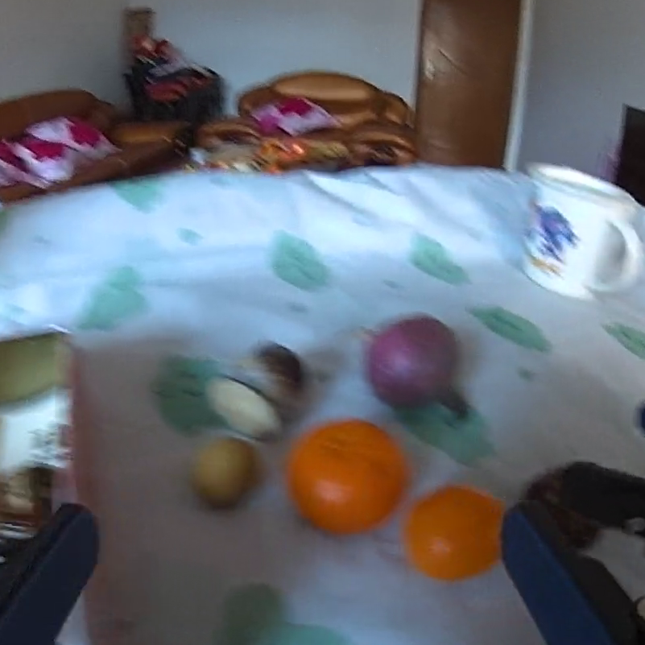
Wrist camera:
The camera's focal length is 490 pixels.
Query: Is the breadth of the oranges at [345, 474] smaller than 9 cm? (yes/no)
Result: Yes
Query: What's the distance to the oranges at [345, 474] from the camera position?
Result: Close to 0.173 m.
